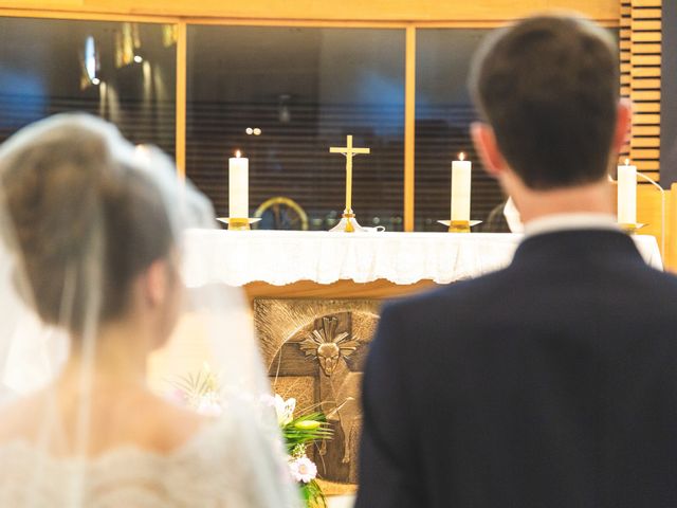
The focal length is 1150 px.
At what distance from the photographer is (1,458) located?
1502 mm

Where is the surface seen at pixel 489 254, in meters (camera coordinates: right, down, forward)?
(0.69, 0.00, 5.27)

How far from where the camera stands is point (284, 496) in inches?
65.6

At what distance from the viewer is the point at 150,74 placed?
818cm

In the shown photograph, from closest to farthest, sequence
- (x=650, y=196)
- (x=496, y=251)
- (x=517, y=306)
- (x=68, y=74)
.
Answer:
1. (x=517, y=306)
2. (x=496, y=251)
3. (x=650, y=196)
4. (x=68, y=74)

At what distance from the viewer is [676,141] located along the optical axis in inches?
289

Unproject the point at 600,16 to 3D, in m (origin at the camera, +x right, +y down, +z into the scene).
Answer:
(1.82, -1.65, 8.01)

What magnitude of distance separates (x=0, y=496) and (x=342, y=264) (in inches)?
147

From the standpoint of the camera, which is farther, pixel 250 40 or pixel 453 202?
pixel 250 40

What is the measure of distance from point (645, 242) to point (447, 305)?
4.02 metres

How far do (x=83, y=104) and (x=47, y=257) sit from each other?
269 inches

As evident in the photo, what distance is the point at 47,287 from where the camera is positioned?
5.11ft

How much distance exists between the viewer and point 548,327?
141 cm

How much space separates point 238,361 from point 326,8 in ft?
21.1

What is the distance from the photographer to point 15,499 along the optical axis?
151 centimetres

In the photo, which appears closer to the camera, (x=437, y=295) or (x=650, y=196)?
(x=437, y=295)

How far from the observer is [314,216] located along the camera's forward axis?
8.19 m

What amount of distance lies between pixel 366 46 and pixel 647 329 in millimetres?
7020

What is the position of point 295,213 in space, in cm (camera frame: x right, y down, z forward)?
(-30, -29, 819)

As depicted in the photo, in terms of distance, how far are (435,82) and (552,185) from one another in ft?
22.5

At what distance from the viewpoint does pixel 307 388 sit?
554 cm

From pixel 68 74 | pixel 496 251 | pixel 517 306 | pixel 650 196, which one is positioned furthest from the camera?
pixel 68 74

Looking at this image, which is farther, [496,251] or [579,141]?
[496,251]
